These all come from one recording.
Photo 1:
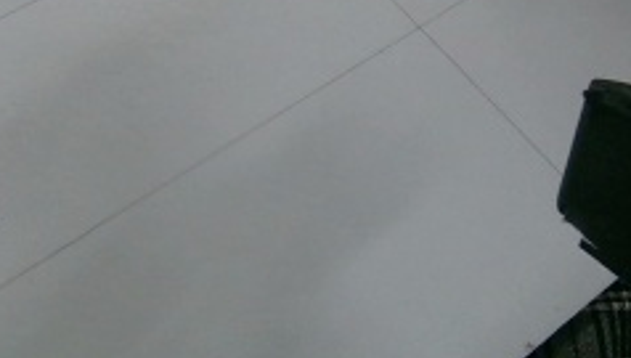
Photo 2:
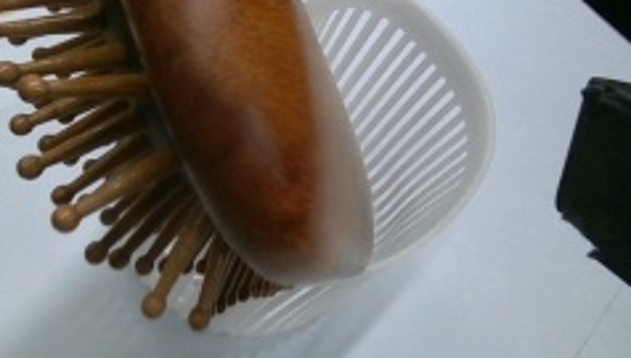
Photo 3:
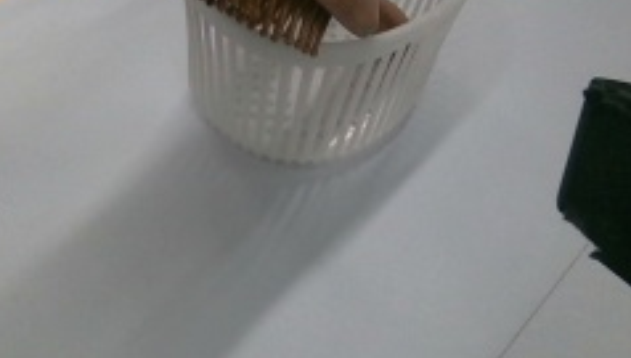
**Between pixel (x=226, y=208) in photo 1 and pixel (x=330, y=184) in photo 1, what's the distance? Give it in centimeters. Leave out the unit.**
3.5

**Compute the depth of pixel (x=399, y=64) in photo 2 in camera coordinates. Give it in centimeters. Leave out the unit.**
25.2

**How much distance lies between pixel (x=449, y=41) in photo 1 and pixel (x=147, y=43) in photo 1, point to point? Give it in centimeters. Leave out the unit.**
11.3

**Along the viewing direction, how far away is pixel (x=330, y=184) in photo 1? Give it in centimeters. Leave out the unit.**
19.4

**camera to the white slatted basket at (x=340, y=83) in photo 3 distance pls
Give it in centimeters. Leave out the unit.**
21.1

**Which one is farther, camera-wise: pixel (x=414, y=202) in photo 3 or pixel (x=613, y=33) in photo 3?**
pixel (x=613, y=33) in photo 3

